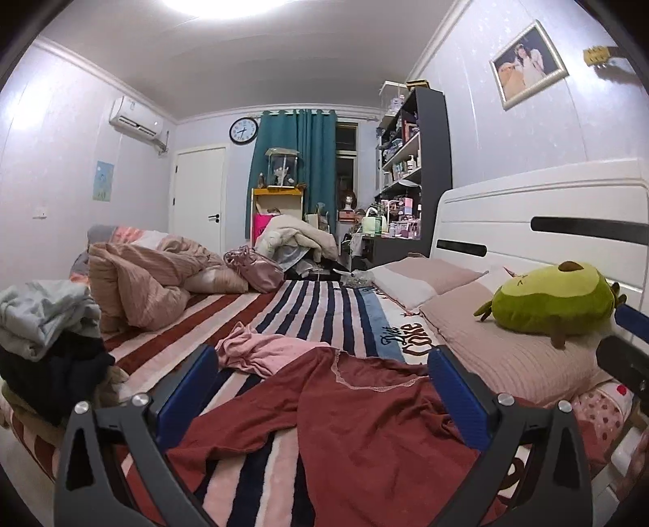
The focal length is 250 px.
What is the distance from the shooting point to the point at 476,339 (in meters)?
0.521

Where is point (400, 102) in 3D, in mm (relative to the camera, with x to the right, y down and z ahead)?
(820, -1816, 2087)

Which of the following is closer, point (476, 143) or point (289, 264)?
point (476, 143)

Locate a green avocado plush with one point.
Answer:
[556,300]

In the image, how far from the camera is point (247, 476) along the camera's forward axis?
0.767 feet

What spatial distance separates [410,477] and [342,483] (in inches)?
3.57

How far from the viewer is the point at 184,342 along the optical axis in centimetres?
60.1

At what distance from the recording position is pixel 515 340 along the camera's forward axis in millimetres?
433

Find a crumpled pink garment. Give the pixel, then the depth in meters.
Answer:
(264, 353), 0.535 meters

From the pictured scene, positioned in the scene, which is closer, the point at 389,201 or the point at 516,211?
the point at 516,211

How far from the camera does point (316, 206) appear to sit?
9.976ft

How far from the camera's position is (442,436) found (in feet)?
0.939

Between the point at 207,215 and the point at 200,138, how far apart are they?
4.054ft

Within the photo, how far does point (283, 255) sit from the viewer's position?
1.994 m

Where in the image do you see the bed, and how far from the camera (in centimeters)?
(325,308), 101.7 centimeters

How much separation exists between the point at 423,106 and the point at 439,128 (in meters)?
0.211

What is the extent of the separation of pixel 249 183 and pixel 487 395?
11.020ft

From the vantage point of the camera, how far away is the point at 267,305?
1.024 metres

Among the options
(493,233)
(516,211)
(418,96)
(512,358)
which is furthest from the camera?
(418,96)

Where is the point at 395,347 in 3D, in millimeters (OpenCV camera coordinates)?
(204, 209, 661)
